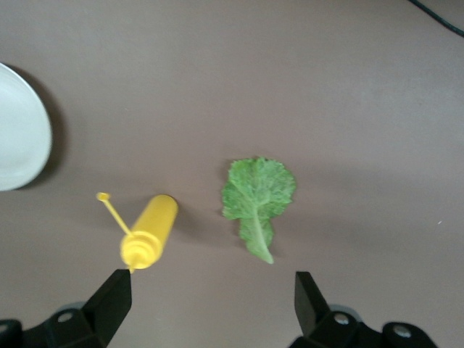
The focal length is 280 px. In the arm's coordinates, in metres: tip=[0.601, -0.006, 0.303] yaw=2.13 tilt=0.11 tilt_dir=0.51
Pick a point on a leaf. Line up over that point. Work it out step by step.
Leaf: at (258, 190)
Where the gripper would land: (226, 171)
Gap right in the picture ≈ 0.051 m
Gap up in the picture ≈ -0.027 m
Picture right, in the arm's axes = (cos(yaw), sin(yaw)) = (cos(2.13), sin(2.13)) = (-0.531, 0.848)
Picture up, in the arm's axes = (-sin(yaw), cos(yaw)) = (-0.848, -0.531)
Move = gap right × picture right + gap up × picture up = 0.051 × (-0.531, 0.848) + (-0.027) × (-0.848, -0.531) = (-0.004, 0.058) m
Goal = tip + move = (0.601, -0.006) + (-0.004, 0.058) = (0.597, 0.052) m
Length of the move = √((-0.004)² + 0.058²) = 0.058 m
Lined up before the move (within 0.02 m)? 0.058 ≥ 0.02, so no
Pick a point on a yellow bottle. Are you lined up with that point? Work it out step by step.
Yellow bottle: at (143, 242)
Where the gripper would land: (226, 171)
Gap right in the picture ≈ -0.094 m
Gap up in the picture ≈ -0.054 m
Picture right, in the arm's axes = (cos(yaw), sin(yaw)) = (cos(2.13), sin(2.13)) = (-0.531, 0.848)
Picture up, in the arm's axes = (-sin(yaw), cos(yaw)) = (-0.848, -0.531)
Move = gap right × picture right + gap up × picture up = -0.094 × (-0.531, 0.848) + (-0.054) × (-0.848, -0.531) = (0.096, -0.051) m
Goal = tip + move = (0.601, -0.006) + (0.096, -0.051) = (0.697, -0.057) m
Length of the move = √(0.096² + (-0.051)²) = 0.109 m
Lined up (within 0.02 m)? 0.109 ≥ 0.02, so no
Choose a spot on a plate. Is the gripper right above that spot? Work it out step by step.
Plate: at (25, 122)
Where the gripper would land: (226, 171)
Gap right in the picture ≈ -0.310 m
Gap up in the picture ≈ 0.081 m
Picture right, in the arm's axes = (cos(yaw), sin(yaw)) = (cos(2.13), sin(2.13)) = (-0.531, 0.848)
Picture up, in the arm's axes = (-sin(yaw), cos(yaw)) = (-0.848, -0.531)
Move = gap right × picture right + gap up × picture up = -0.310 × (-0.531, 0.848) + 0.081 × (-0.848, -0.531) = (0.096, -0.306) m
Goal = tip + move = (0.601, -0.006) + (0.096, -0.306) = (0.697, -0.312) m
Length of the move = √(0.096² + (-0.306)²) = 0.321 m
Lined up (within 0.02 m)? 0.321 ≥ 0.02, so no
